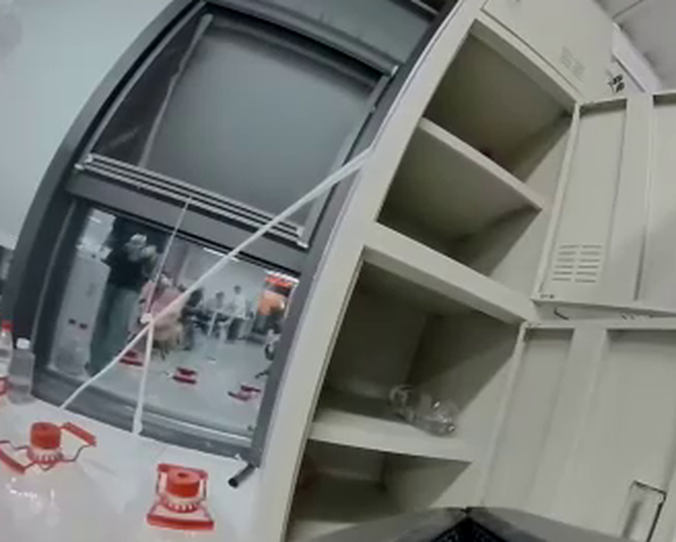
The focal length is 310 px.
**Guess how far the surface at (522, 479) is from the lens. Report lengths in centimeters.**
28.6 cm

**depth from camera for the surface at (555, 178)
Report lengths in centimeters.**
47.3 cm

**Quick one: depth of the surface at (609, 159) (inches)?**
14.7 in

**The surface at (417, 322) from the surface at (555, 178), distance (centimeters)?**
45.2 cm

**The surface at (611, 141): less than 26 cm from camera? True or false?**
false

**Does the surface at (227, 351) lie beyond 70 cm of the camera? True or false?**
true

